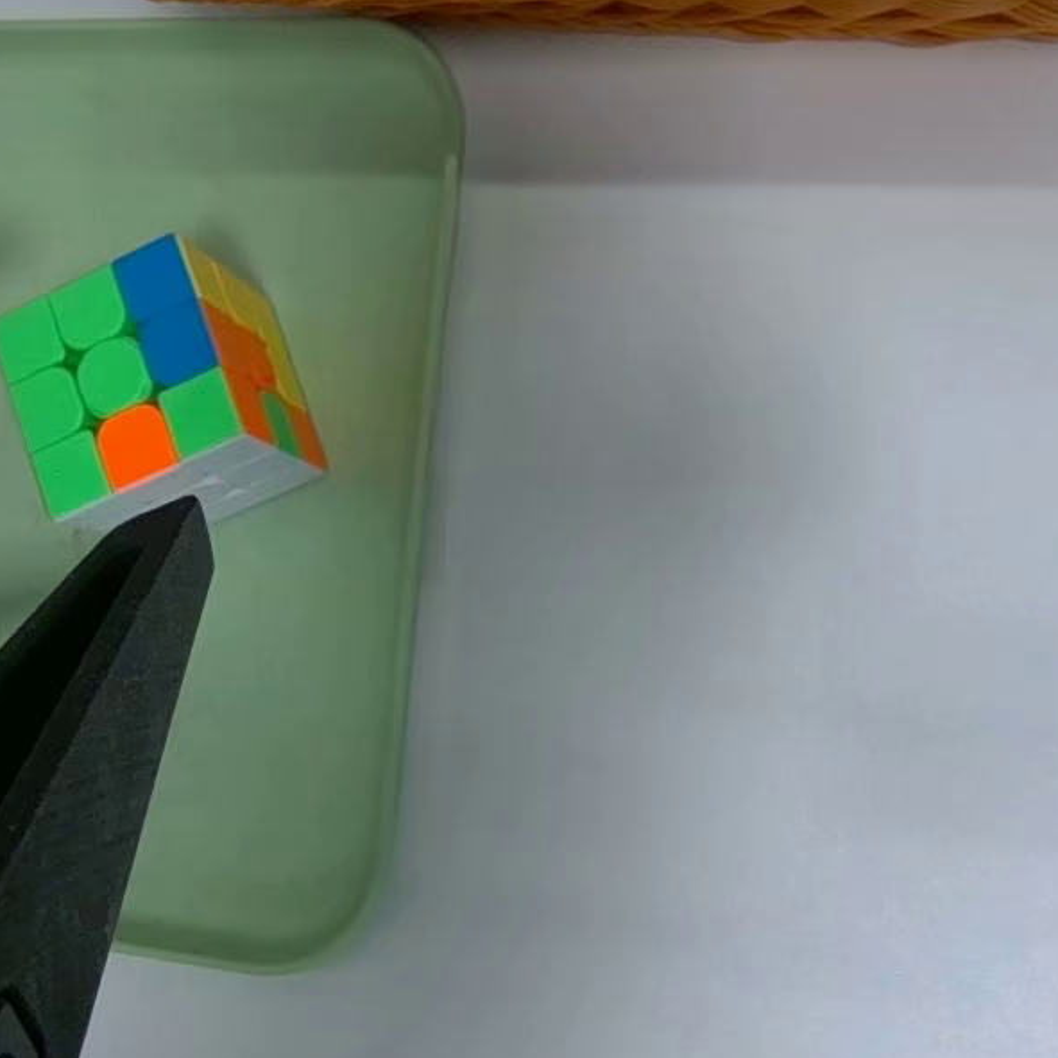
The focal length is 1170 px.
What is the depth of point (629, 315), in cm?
32.1
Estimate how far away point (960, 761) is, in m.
0.30
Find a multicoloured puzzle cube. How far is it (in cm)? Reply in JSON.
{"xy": [158, 403], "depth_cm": 27.9}
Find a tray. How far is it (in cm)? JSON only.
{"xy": [8, 147], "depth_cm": 35.9}
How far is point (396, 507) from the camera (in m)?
0.33
